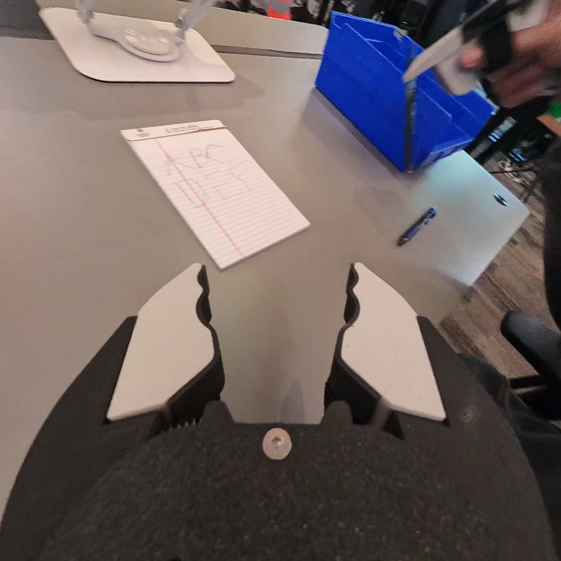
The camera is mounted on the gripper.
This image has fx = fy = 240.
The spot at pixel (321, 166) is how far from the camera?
36.1 centimetres
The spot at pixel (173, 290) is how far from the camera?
10.1 centimetres
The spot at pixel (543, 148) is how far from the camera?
211.3 centimetres
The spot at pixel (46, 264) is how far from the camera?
18.5 centimetres
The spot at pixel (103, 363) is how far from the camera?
7.0 centimetres
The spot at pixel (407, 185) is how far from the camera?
41.5 centimetres
